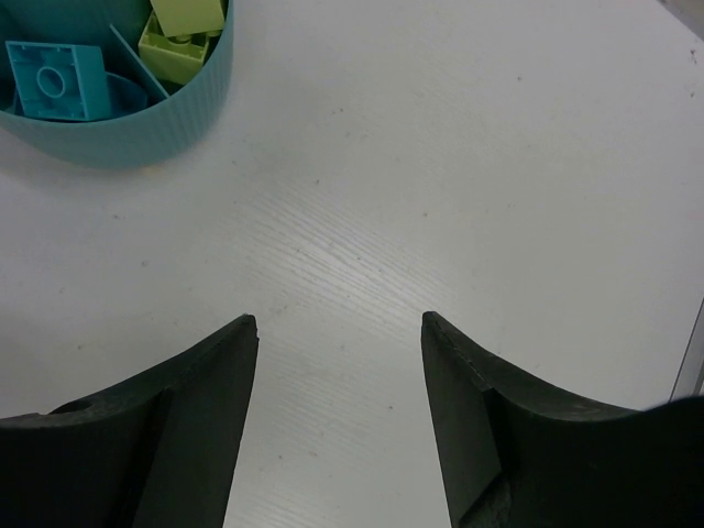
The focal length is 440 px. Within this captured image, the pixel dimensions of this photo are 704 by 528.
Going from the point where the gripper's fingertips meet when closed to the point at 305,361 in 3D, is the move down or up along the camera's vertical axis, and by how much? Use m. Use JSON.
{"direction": "down", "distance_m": 0.047}

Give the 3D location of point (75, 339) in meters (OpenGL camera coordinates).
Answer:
(-0.173, -0.045, -0.267)

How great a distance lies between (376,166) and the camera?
33.0cm

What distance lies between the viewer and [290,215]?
1.015ft

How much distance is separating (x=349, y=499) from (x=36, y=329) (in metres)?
0.232

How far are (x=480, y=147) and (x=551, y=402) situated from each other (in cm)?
31.6

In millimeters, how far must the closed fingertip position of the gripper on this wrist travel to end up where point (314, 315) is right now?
161

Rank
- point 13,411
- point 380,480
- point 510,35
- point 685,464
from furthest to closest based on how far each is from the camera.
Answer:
point 510,35
point 380,480
point 13,411
point 685,464

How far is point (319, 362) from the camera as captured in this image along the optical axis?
307mm

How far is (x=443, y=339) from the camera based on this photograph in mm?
114

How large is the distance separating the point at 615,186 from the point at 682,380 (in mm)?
191

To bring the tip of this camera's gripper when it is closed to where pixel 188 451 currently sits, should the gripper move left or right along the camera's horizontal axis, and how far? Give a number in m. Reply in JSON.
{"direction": "left", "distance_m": 0.028}

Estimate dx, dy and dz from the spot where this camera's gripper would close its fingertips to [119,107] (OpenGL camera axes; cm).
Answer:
(-11.4, 10.0, -6.9)

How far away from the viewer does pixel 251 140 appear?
30.6 cm

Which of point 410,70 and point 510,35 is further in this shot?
point 510,35

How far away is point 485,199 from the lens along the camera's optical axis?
0.353m

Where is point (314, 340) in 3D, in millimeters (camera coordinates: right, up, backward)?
(-28, -52, -307)

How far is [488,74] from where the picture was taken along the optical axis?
36.4 centimetres

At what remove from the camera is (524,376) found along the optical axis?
8.9 cm

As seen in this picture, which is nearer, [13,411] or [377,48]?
[13,411]

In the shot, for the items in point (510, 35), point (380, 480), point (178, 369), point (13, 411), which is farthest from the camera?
point (510, 35)

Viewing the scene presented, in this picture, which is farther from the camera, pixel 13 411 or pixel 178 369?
pixel 13 411

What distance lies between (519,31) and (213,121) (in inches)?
10.84

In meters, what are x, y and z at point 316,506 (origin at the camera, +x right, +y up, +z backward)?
(-0.026, -0.165, -0.298)

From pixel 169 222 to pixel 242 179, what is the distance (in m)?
0.056

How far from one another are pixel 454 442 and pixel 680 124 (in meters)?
0.472

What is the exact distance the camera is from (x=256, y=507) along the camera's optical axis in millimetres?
288
